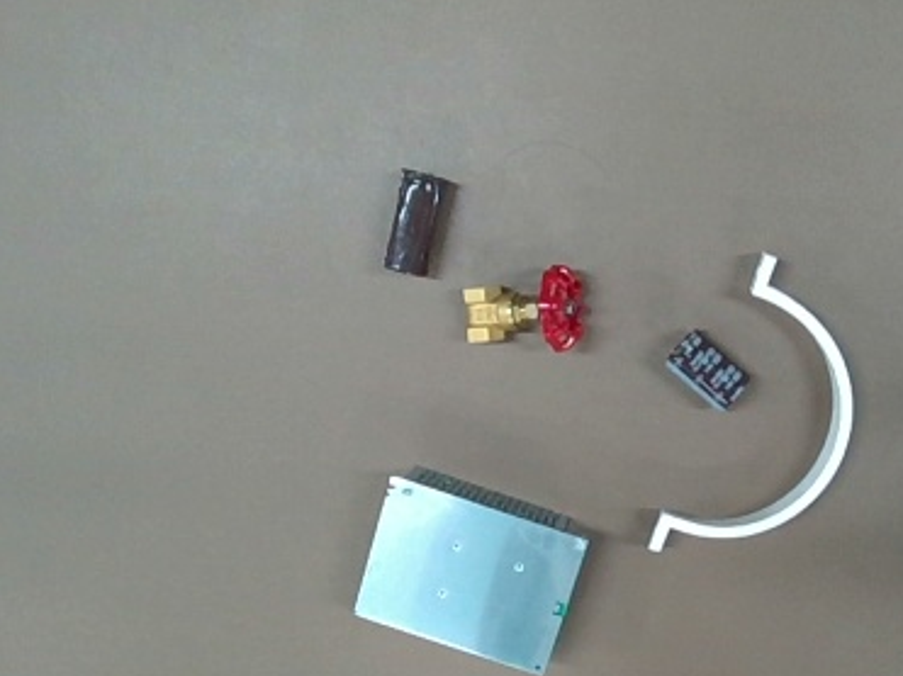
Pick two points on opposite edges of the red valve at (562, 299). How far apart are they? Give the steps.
Real span ≈ 5.1 cm
Edges: (562, 266), (562, 351)
Span in pixels = 351 - 266 = 85 px
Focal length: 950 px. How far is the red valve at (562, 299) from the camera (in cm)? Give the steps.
Distance = focal length · real span / span in pixels = 950 · 5.1 / 85 = 57.0 cm
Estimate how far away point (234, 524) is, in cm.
64.3
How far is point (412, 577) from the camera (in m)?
0.601
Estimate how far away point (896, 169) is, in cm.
57.2
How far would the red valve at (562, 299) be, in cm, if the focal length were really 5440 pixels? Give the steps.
Distance = focal length · real span / span in pixels = 5440 · 5.1 / 85 = 326.4 cm
